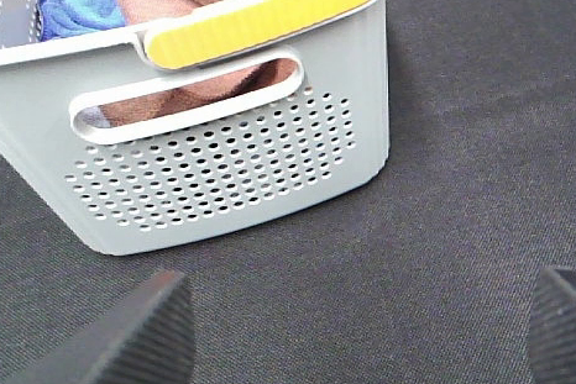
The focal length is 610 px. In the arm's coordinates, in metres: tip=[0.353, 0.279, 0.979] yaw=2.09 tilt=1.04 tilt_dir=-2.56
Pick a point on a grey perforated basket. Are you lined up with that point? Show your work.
Grey perforated basket: at (225, 156)
Spot straight below the gripper: below the picture
Offset right in the picture ≈ -0.094 m
Offset up in the picture ≈ 0.178 m
Picture right, in the arm's axes = (cos(yaw), sin(yaw)) = (cos(2.09), sin(2.09)) = (-0.496, 0.868)
Picture up, in the arm's axes = (-sin(yaw), cos(yaw)) = (-0.868, -0.496)
Move = offset right × picture right + offset up × picture up = -0.094 × (-0.496, 0.868) + 0.178 × (-0.868, -0.496) = (-0.108, -0.170) m
Target = tip + move = (0.353, 0.279) + (-0.108, -0.170) = (0.245, 0.109) m
Distance to move = √((-0.108)² + (-0.170)²) = 0.201 m
Lined up (within 0.02 m)? 0.201 ≥ 0.02, so no
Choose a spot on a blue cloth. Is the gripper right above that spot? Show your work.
Blue cloth: at (76, 12)
Spot straight below the gripper: below the picture
Offset right in the picture ≈ -0.236 m
Offset up in the picture ≈ 0.337 m
Picture right, in the arm's axes = (cos(yaw), sin(yaw)) = (cos(2.09), sin(2.09)) = (-0.496, 0.868)
Picture up, in the arm's axes = (-sin(yaw), cos(yaw)) = (-0.868, -0.496)
Move = offset right × picture right + offset up × picture up = -0.236 × (-0.496, 0.868) + 0.337 × (-0.868, -0.496) = (-0.175, -0.372) m
Target = tip + move = (0.353, 0.279) + (-0.175, -0.372) = (0.178, -0.093) m
Distance to move = √((-0.175)² + (-0.372)²) = 0.411 m
Lined up (within 0.02 m)? 0.411 ≥ 0.02, so no
